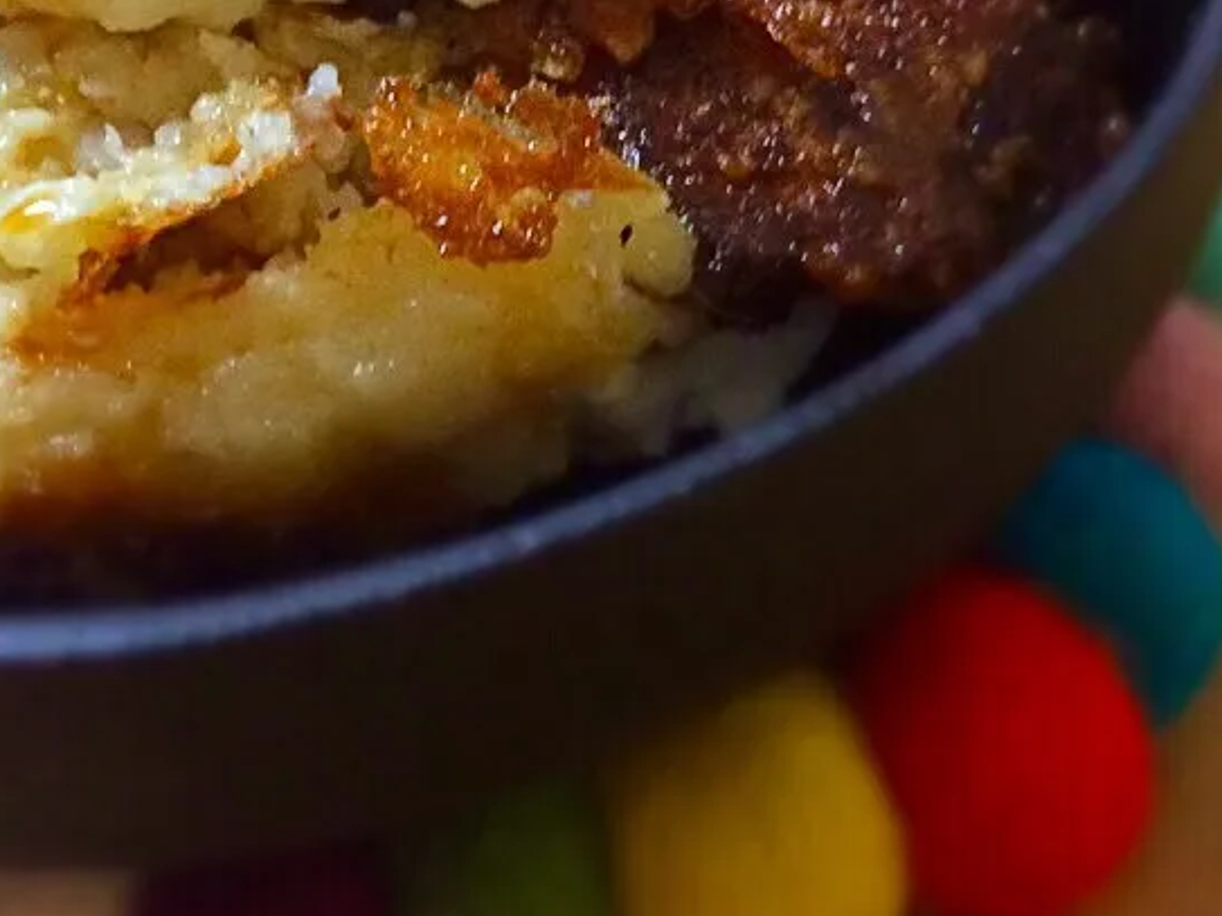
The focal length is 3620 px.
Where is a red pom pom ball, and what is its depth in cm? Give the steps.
Pixel: (1004, 752)
Edges: (941, 581), (1063, 914)
Size in the image = sqrt((1063 - 941)**2 + (914 - 581)**2) = 355 px
Actual size ~ 2.4 cm
Distance = focal length * actual size / size in the image = 3620 * 2.4 / 355 = 24.5 cm
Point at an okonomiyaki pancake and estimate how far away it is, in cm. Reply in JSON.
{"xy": [320, 73], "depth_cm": 24.6}
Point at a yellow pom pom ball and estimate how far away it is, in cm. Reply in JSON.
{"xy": [759, 865], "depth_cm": 23.4}
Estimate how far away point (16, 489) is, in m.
0.23
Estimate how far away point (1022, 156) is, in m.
0.25
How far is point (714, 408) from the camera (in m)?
0.25
